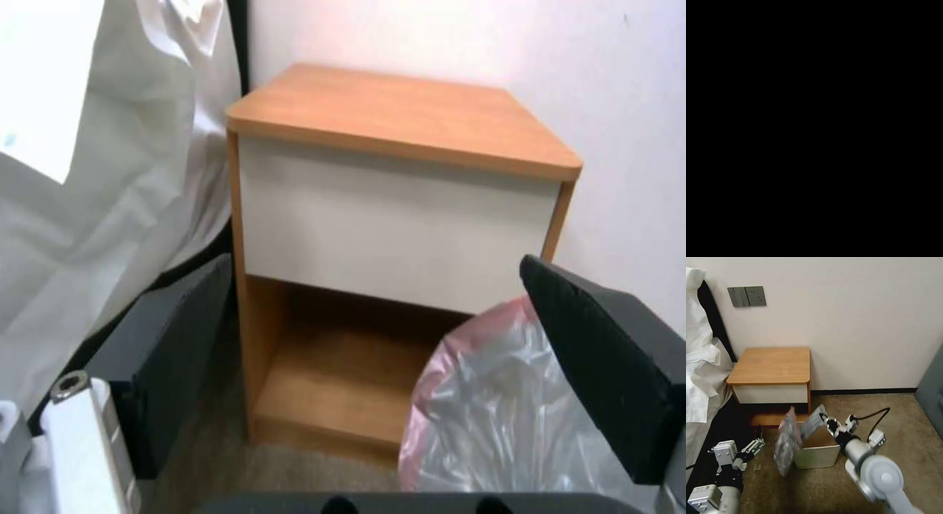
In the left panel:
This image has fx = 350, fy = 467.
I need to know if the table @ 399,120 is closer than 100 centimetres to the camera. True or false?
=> True.
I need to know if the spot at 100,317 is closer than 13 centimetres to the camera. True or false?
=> False.
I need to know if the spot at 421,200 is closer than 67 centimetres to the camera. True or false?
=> True.
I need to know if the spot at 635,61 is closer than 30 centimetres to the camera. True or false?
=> False.
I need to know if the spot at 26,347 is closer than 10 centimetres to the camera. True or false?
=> False.
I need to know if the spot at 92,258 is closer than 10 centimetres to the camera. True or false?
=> False.
